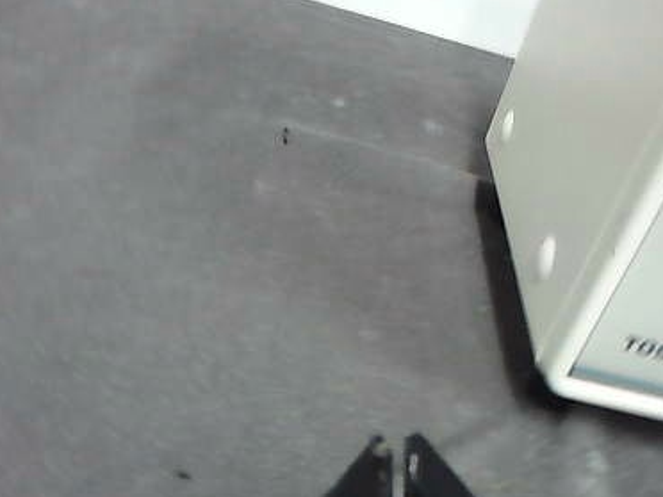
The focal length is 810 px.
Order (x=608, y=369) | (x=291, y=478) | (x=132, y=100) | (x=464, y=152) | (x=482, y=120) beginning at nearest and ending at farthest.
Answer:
(x=291, y=478), (x=608, y=369), (x=132, y=100), (x=464, y=152), (x=482, y=120)

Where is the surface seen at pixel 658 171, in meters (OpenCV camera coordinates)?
(0.100, -0.023, 0.241)

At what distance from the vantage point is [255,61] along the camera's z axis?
1.776 feet

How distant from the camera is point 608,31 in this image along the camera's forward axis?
0.984 feet

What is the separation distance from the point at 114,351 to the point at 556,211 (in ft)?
0.567

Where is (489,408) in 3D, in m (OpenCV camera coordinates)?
(0.062, 0.063, 0.311)

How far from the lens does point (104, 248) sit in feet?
1.111

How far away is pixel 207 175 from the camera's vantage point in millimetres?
406

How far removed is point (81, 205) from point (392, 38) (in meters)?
0.361

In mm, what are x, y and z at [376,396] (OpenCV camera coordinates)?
(17, 56, 303)

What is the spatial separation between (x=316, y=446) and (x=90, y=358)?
8.3 centimetres

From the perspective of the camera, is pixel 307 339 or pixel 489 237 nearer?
pixel 307 339

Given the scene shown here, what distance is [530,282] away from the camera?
32.2 centimetres

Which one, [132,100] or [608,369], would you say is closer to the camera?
[608,369]

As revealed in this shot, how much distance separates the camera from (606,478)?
11.55 inches

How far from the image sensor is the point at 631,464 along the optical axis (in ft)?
0.994

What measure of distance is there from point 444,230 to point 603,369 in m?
0.150

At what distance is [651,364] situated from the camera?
283mm

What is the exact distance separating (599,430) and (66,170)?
0.259 m

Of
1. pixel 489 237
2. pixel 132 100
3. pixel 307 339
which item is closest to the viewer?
pixel 307 339

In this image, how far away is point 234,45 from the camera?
556 mm

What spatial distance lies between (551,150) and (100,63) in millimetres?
276
